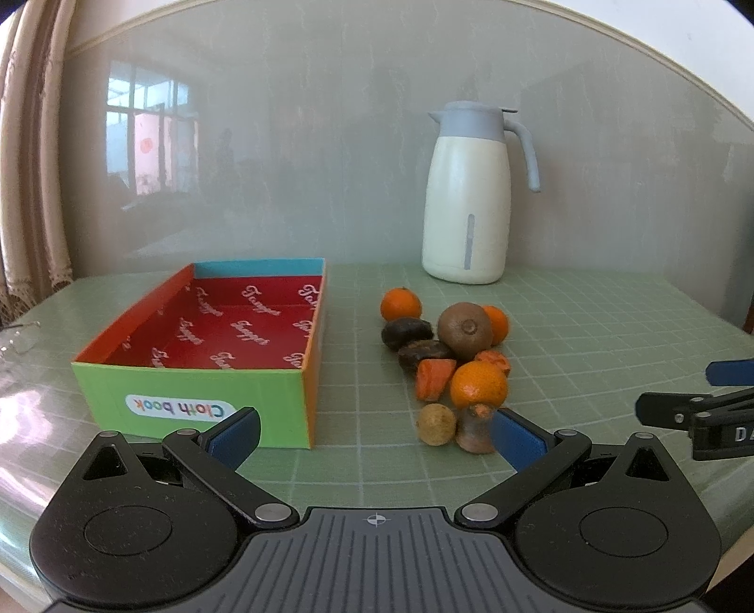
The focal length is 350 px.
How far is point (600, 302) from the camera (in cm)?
44.8
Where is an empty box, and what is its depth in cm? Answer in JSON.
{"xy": [198, 401], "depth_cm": 18.0}
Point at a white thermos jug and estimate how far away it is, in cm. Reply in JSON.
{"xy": [467, 198], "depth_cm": 44.5}
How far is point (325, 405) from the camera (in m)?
0.246
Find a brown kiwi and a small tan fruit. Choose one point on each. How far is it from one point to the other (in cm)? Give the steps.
Brown kiwi: pixel (464, 330), depth ≈ 26.9 cm
Small tan fruit: pixel (435, 423), depth ≈ 19.9 cm
Difference across the image ≈ 6.3 cm
Depth difference = 26.9 - 19.9 = 7.0 cm
Total distance = √(difference across the image² + depth difference²) = √(6.3² + 7.0²) = 9.4 cm
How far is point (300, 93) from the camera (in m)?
0.481
